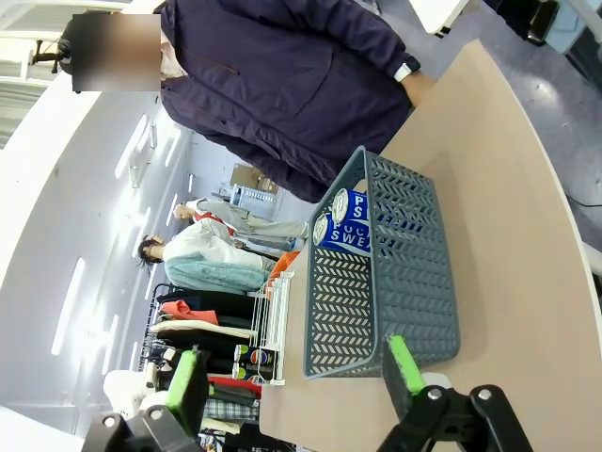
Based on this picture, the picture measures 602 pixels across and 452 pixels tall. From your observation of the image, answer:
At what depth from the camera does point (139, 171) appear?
12.621ft

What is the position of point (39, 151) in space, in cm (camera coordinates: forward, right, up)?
(178.2, -177.8, 55.4)

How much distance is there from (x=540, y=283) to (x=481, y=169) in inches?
7.05

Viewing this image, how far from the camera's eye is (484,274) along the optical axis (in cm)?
35.9

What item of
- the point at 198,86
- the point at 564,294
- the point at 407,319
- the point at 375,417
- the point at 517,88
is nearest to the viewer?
the point at 564,294

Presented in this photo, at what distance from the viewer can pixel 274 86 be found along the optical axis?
626mm

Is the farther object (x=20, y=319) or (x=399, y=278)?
(x=20, y=319)

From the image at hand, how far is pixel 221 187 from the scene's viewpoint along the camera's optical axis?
505.3cm

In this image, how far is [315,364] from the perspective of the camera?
500 mm

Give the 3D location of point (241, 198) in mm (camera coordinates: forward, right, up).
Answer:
(4611, -828, 473)

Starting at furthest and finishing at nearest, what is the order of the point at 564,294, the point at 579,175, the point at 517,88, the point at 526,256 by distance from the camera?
the point at 517,88 > the point at 579,175 > the point at 526,256 > the point at 564,294

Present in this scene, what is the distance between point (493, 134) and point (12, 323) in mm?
3142

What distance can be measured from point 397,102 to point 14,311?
2.98 m

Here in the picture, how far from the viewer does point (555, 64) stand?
1.01 metres

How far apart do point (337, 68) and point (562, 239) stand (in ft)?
1.67

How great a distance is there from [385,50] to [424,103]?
0.428 ft

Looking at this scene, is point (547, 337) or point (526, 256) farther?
point (526, 256)

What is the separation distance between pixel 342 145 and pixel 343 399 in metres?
0.52

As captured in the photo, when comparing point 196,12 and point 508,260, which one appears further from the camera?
point 196,12

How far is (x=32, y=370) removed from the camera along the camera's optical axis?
2156mm

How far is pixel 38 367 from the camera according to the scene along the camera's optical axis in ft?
7.33

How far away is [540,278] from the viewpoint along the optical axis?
0.28 meters

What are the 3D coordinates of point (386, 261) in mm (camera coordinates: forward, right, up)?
(386, 98, -33)
